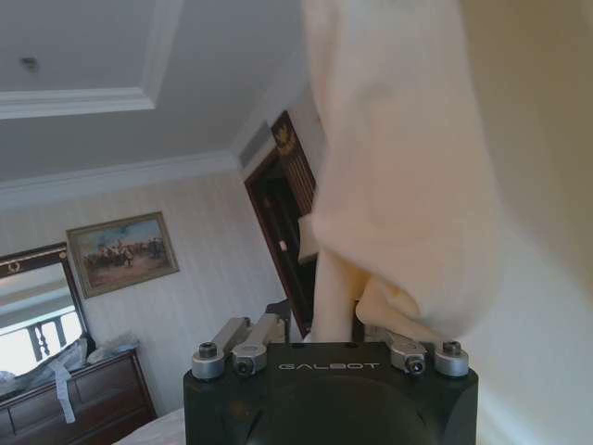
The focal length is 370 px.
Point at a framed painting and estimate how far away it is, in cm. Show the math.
Location: (122, 250)
Edge pixels: (112, 221), (131, 285)
Apparent span = sqrt((131 - 112)^2 + (285 - 221)^2) = 67 px
Actual span ≈ 61.3 cm
Depth = focal length * actual span / apparent span = 370 * 61.3 / 67 = 338.5 cm
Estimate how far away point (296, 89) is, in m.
2.91
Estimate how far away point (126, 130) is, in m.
2.92
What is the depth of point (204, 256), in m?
3.64
